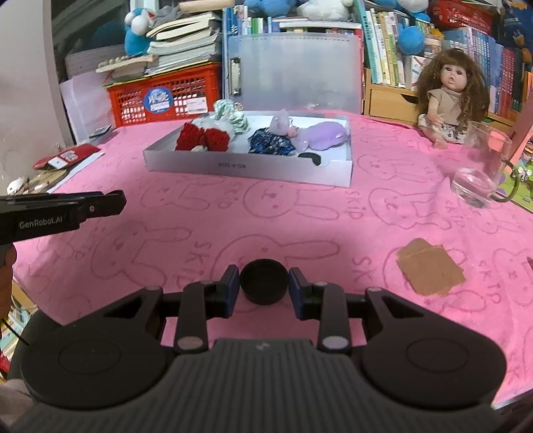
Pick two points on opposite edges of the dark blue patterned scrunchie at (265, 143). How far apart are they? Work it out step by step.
Real size: about 6.7 cm
Opposite edges: (248, 139), (291, 142)
Apparent size = sqrt((291 - 248)^2 + (142 - 139)^2) = 43 px
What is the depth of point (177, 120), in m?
0.632
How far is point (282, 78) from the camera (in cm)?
54.1
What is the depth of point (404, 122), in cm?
52.4
